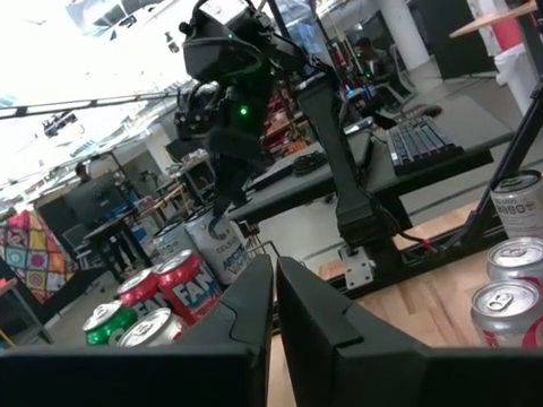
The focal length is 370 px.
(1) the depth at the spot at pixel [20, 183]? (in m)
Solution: ~4.43 m
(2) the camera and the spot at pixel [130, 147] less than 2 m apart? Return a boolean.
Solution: false
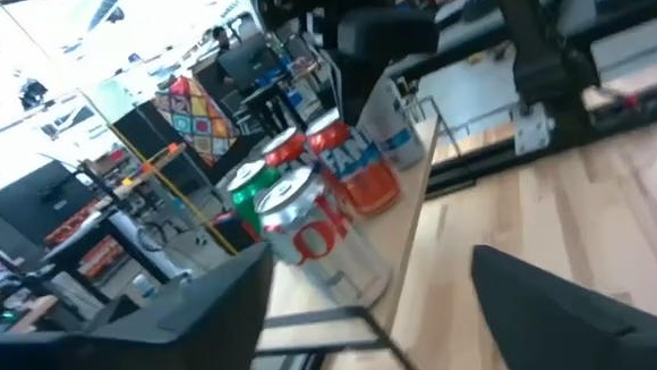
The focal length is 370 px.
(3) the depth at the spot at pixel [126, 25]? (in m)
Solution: ~4.26 m
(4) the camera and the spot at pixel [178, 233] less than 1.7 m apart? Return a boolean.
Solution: false
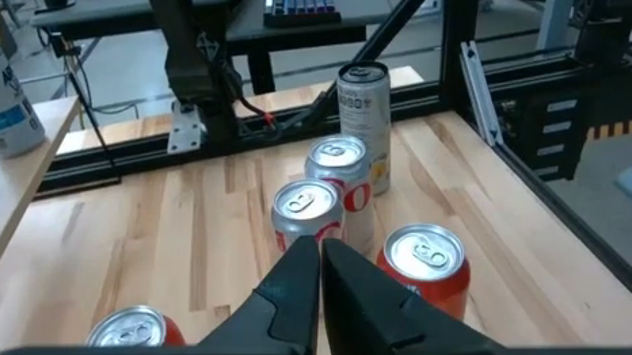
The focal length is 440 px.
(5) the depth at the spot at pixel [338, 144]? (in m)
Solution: ~0.43 m
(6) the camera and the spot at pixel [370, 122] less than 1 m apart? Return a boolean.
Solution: true
